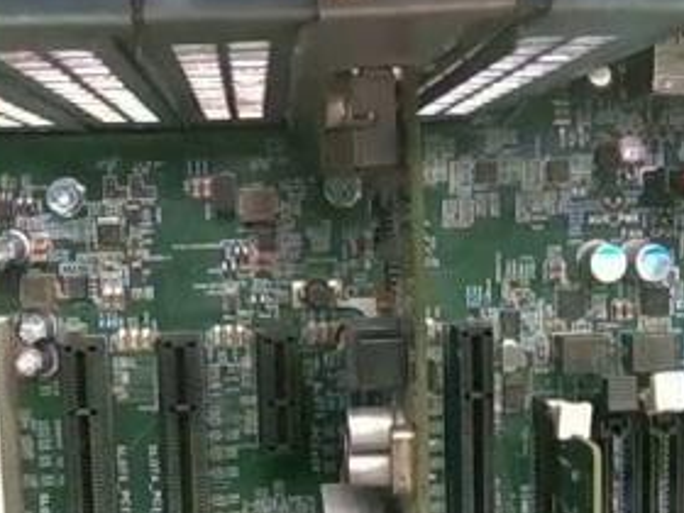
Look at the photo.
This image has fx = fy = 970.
Q: What's the camera's distance to the motherboard @ (147, 255) (cm)? Roughly is fine. Format: JSON
A: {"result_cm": 21}
Q: How far off is the spot at (436, 482) from whoever took this picture (cm)? Roughly is fine. Format: JSON
A: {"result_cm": 21}
Q: Estimate depth: the spot at (174, 504). Give it in cm. Roughly is fine. Format: JSON
A: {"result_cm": 21}
Q: How far would I have to move to get from the spot at (174, 504) to the spot at (467, 199) in a straight line (cm)? Roughly is fine. Format: JSON
A: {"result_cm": 9}
